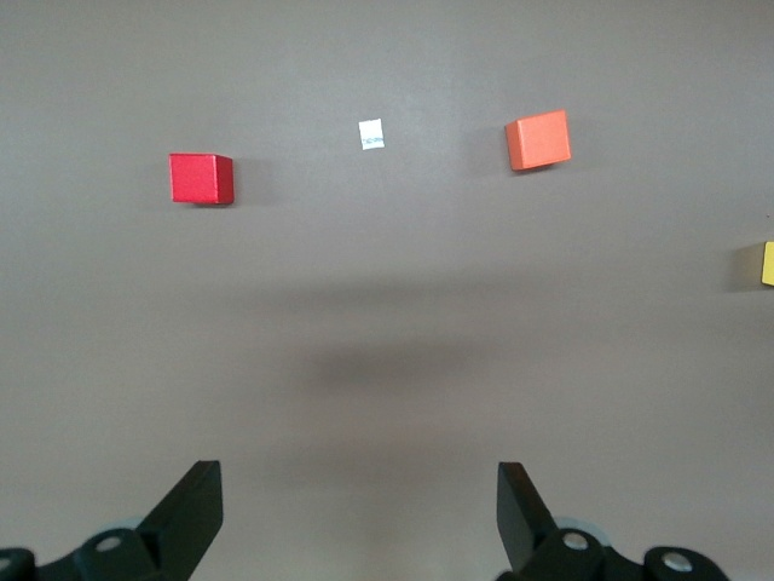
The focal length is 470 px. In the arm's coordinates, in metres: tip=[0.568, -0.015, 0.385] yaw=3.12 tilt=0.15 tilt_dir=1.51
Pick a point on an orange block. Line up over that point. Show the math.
Orange block: at (538, 138)
Where the gripper would land: (383, 270)
Gap right in the image ≈ 0.159 m
Gap up in the image ≈ 0.139 m
Image right, in the arm's axes = (cos(yaw), sin(yaw)) = (cos(3.12), sin(3.12)) = (-1.000, 0.022)
Image up, in the arm's axes = (-sin(yaw), cos(yaw)) = (-0.022, -1.000)
Move = gap right × image right + gap up × image up = 0.159 × (-1.000, 0.022) + 0.139 × (-0.022, -1.000) = (-0.162, -0.136) m
Target = tip + move = (0.568, -0.015) + (-0.162, -0.136) = (0.406, -0.151) m
Length of the move = √((-0.162)² + (-0.136)²) = 0.212 m
Lined up before the move (within 0.02 m)? 0.212 ≥ 0.02, so no
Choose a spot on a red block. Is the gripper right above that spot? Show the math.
Red block: at (200, 176)
Where the gripper would land: (383, 270)
Gap right in the image ≈ -0.184 m
Gap up in the image ≈ 0.109 m
Image right, in the arm's axes = (cos(yaw), sin(yaw)) = (cos(3.12), sin(3.12)) = (-1.000, 0.022)
Image up, in the arm's axes = (-sin(yaw), cos(yaw)) = (-0.022, -1.000)
Move = gap right × image right + gap up × image up = -0.184 × (-1.000, 0.022) + 0.109 × (-0.022, -1.000) = (0.182, -0.113) m
Target = tip + move = (0.568, -0.015) + (0.182, -0.113) = (0.750, -0.128) m
Length of the move = √(0.182² + (-0.113)²) = 0.214 m
Lined up (within 0.02 m)? 0.214 ≥ 0.02, so no
